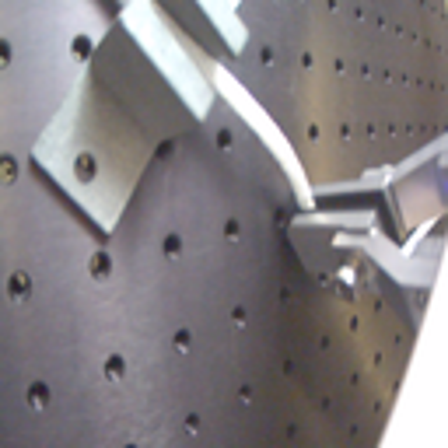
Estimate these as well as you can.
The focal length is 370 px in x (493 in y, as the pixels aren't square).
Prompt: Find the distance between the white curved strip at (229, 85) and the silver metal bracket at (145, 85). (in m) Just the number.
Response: 0.029

